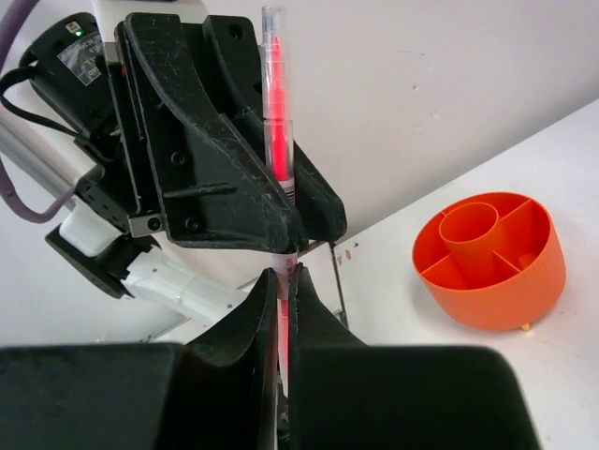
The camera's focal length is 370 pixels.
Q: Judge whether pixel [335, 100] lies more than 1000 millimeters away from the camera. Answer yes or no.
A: no
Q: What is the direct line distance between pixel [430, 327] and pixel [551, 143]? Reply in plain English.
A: The real-world distance between pixel [430, 327] and pixel [551, 143] is approximately 361 millimeters.
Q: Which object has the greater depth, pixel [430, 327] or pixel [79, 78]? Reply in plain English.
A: Of the two, pixel [430, 327] and pixel [79, 78], the farther is pixel [430, 327].
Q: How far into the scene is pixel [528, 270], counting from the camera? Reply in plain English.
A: In camera coordinates, pixel [528, 270] has a depth of 339 millimeters.
